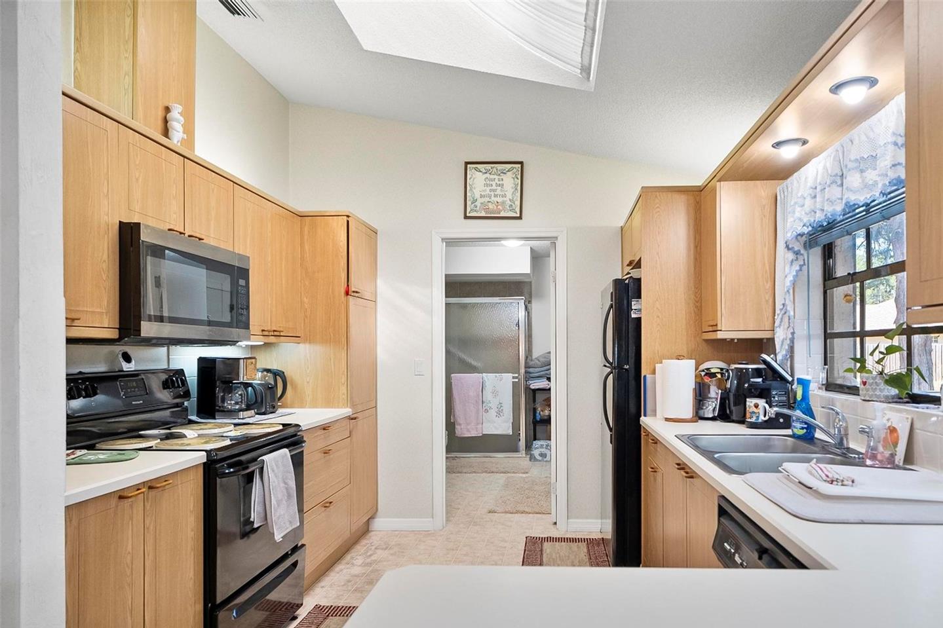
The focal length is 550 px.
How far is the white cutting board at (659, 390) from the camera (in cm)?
301.4
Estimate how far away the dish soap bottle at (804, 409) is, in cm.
227.3
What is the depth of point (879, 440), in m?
1.74
